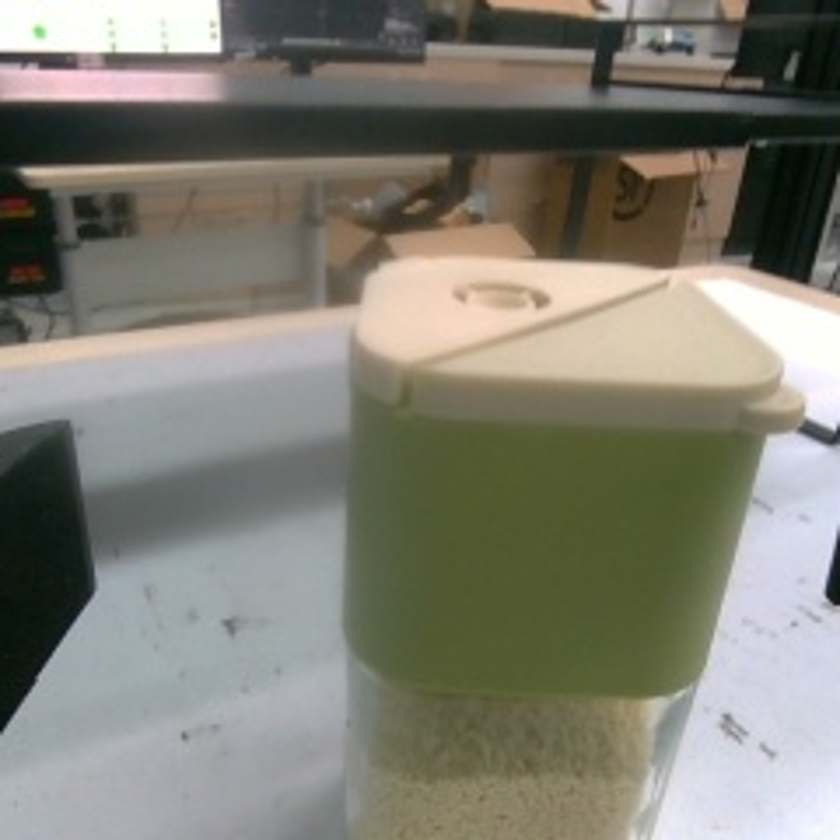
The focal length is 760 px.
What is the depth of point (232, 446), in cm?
33.5
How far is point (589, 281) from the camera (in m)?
0.134
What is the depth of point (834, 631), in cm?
24.0
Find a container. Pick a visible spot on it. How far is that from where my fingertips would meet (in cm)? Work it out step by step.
Where the fingertips would meet: pixel (447, 471), depth ≈ 11.4 cm
Container: pixel (551, 526), depth ≈ 10.3 cm
Ahead = object depth - fingertip depth = 10.3 - 11.4 = -1.1 cm
Right of the fingertips ≈ 1.3 cm
Down from the fingertips ≈ 0.7 cm
Total distance = sqrt(ahead^2 + right^2 + down^2) = sqrt((-1.1)^2 + 1.3^2 + 0.7^2) = 1.8 cm
